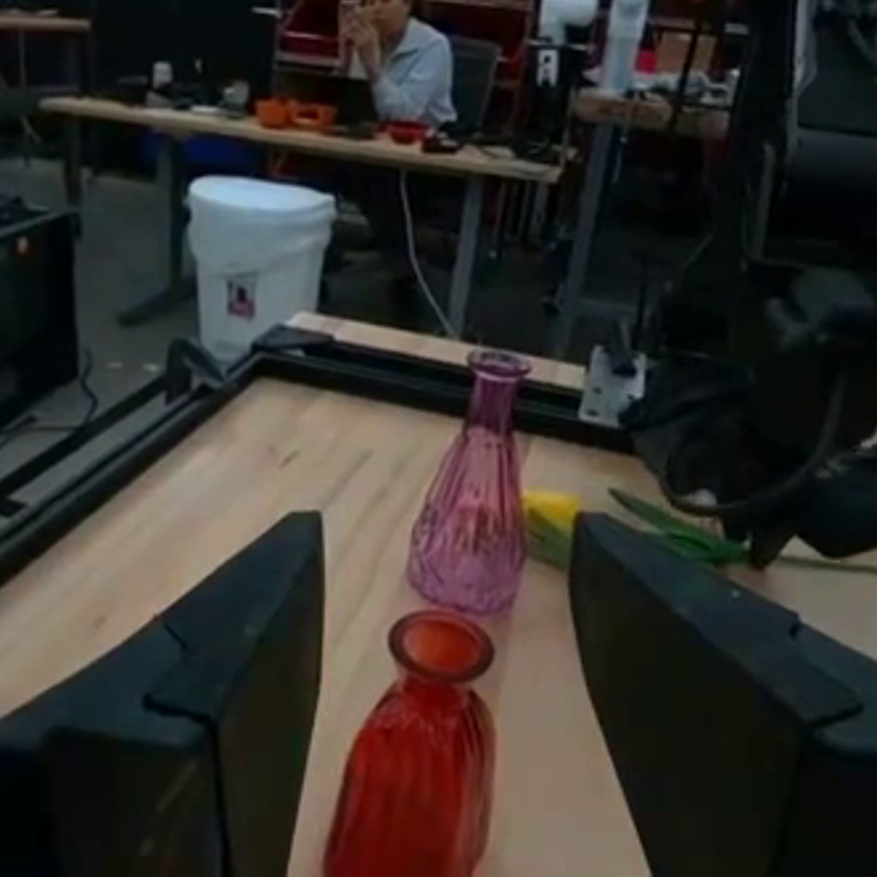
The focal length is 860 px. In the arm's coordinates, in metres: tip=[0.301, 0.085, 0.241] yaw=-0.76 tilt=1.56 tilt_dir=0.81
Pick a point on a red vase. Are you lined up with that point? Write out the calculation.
Red vase: pixel (416, 759)
Where the gripper would land if it went straight down: below the picture
Offset right in the picture ≈ 0.019 m
Offset up in the picture ≈ 0.147 m
Picture right, in the arm's axes = (cos(yaw), sin(yaw)) = (cos(-0.76), sin(-0.76)) = (0.725, -0.689)
Picture up, in the arm's axes = (-sin(yaw), cos(yaw)) = (0.689, 0.725)
Move = offset right × picture right + offset up × picture up = 0.019 × (0.725, -0.689) + 0.147 × (0.689, 0.725) = (0.115, 0.093) m
New position = tip + move = (0.301, 0.085) + (0.115, 0.093) = (0.416, 0.178) m
Length of the move = √(0.115² + 0.093²) = 0.148 m
Lined up (within 0.02 m)? 0.148 ≥ 0.02, so no
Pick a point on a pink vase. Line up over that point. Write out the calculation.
Pink vase: pixel (474, 487)
Where the gripper would land if it went straight down: below the picture
Offset right in the picture ≈ 0.057 m
Offset up in the picture ≈ 0.341 m
Picture right, in the arm's axes = (cos(yaw), sin(yaw)) = (cos(-0.76), sin(-0.76)) = (0.725, -0.689)
Picture up, in the arm's axes = (-sin(yaw), cos(yaw)) = (0.689, 0.725)
Move = offset right × picture right + offset up × picture up = 0.057 × (0.725, -0.689) + 0.341 × (0.689, 0.725) = (0.276, 0.208) m
New position = tip + move = (0.301, 0.085) + (0.276, 0.208) = (0.577, 0.293) m
Length of the move = √(0.276² + 0.208²) = 0.346 m
Lined up before moving (within 0.02 m)? 0.346 ≥ 0.02, so no
